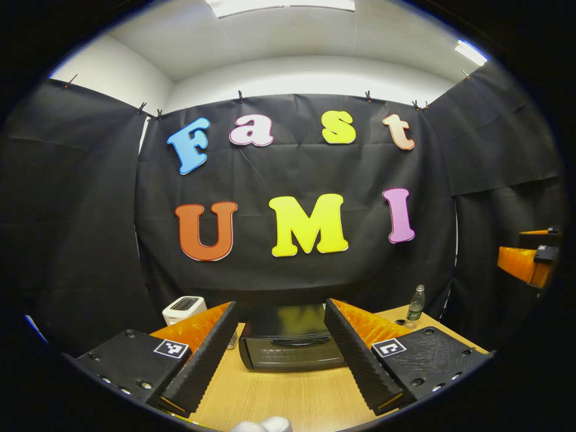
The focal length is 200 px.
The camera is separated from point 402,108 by 0.929 meters.
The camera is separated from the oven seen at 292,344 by 0.354 meters.
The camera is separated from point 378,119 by 0.927 meters.
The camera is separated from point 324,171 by 0.891 meters.
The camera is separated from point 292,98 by 0.931 meters.
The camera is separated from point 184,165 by 0.876 meters.
